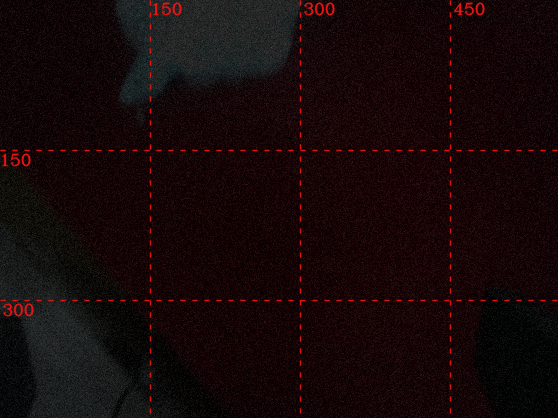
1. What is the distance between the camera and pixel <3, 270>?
25.1 cm.
